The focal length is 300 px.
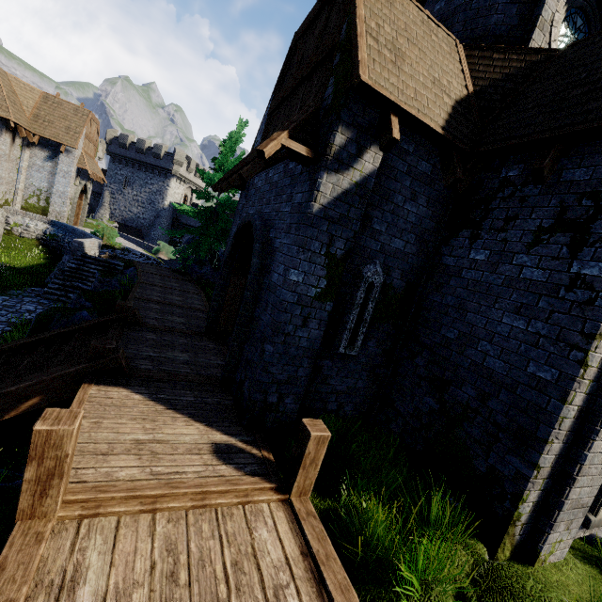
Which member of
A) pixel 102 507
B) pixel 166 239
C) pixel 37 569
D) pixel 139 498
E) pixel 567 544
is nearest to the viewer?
pixel 37 569

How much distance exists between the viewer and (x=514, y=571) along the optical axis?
150 inches

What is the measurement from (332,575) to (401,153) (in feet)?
20.6

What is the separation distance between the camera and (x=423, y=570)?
12.2ft

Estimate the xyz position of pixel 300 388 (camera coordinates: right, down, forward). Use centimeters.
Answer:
(-1, 163, 563)

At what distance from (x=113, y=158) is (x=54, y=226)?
90.6ft

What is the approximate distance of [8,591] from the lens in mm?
2438

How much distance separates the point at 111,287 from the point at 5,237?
14.8 m

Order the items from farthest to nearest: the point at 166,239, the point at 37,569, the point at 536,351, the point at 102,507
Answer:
the point at 166,239 > the point at 536,351 > the point at 102,507 > the point at 37,569

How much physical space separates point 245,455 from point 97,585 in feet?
7.38

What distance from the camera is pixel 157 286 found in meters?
13.8

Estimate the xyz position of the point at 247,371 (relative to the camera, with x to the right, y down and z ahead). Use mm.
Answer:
(-1025, 1351, 5805)

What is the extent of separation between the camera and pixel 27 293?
13703 mm

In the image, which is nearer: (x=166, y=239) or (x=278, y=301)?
(x=278, y=301)

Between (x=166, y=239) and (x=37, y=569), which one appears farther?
(x=166, y=239)

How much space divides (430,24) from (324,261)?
589 centimetres

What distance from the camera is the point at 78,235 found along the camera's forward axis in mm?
19859

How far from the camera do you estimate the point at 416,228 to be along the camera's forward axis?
600cm

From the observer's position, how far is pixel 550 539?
4293 mm

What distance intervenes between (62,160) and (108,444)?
1024 inches

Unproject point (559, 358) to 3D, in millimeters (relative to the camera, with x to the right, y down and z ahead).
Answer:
(3478, 779, 4055)

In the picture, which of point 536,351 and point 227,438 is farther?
point 227,438

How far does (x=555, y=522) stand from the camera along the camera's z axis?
4.21m
